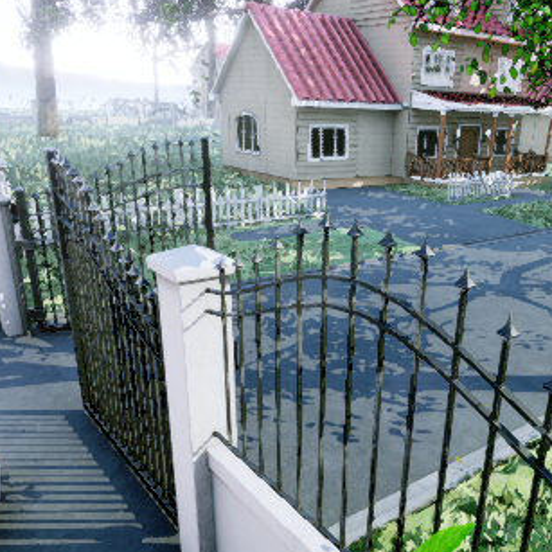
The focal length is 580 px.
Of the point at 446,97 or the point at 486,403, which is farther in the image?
the point at 446,97

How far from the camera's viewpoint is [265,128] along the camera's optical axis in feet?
80.1

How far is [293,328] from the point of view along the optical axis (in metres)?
9.58

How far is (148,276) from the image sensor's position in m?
12.3

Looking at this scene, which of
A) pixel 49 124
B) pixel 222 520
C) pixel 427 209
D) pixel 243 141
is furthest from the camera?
pixel 49 124

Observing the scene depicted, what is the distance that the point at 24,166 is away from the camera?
26.1 meters

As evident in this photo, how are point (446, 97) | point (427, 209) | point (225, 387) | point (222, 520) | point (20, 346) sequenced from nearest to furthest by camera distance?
1. point (225, 387)
2. point (222, 520)
3. point (20, 346)
4. point (427, 209)
5. point (446, 97)

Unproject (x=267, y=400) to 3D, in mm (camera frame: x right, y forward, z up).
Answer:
(-79, 7215, -1582)

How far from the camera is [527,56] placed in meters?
6.98

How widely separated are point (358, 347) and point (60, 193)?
184 inches

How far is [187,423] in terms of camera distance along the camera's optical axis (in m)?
3.93

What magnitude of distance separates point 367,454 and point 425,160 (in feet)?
65.2

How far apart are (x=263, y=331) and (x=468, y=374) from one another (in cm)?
338

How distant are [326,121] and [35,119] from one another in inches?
1645

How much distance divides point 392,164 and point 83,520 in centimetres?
2251

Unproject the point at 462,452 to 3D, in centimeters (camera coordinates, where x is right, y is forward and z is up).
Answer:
(208, 599, -196)

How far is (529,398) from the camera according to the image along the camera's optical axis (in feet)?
23.3

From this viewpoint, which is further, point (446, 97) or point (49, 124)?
point (49, 124)

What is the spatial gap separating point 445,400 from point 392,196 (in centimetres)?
1585

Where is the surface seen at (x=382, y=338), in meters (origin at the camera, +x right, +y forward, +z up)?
(0.45, 2.35, -0.27)

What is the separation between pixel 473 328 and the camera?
949 cm

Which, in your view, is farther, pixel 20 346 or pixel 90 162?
pixel 90 162

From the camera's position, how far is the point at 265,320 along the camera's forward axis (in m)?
9.93
